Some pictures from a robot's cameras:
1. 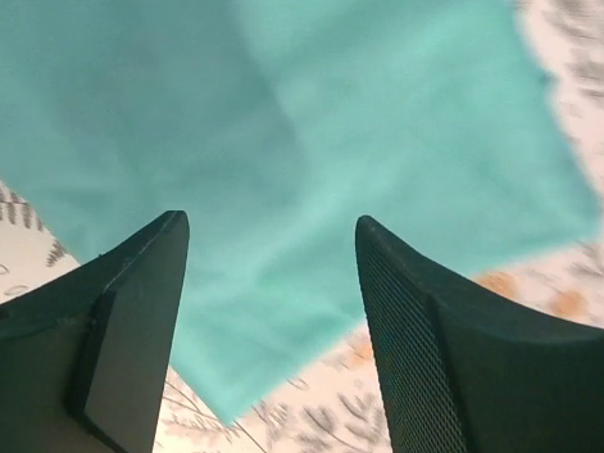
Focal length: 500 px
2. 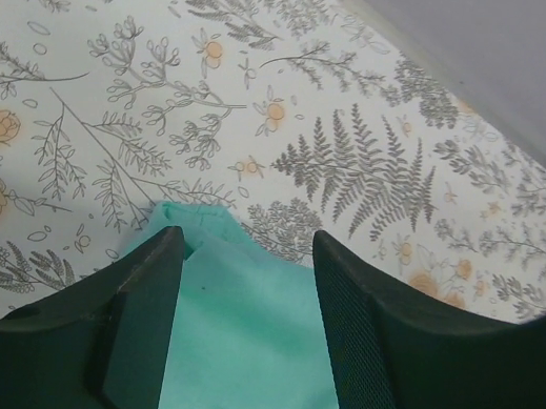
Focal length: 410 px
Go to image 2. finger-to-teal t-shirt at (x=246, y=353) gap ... 4.5 inches.
